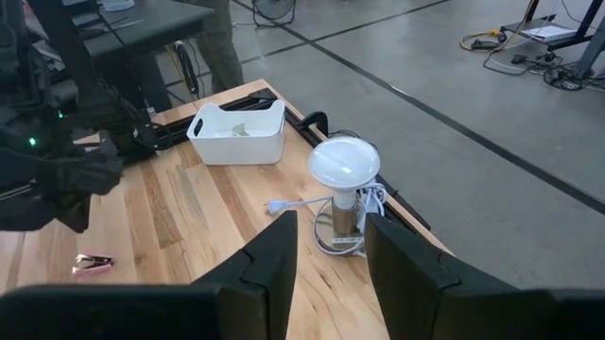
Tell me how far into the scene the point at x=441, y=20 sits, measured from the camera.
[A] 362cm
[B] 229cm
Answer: [A] 362cm
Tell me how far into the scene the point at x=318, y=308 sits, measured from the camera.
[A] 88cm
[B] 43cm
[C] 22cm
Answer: [B] 43cm
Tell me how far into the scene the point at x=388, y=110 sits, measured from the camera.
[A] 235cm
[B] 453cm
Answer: [A] 235cm
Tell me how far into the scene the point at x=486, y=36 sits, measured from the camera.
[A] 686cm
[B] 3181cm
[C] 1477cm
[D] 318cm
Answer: [D] 318cm
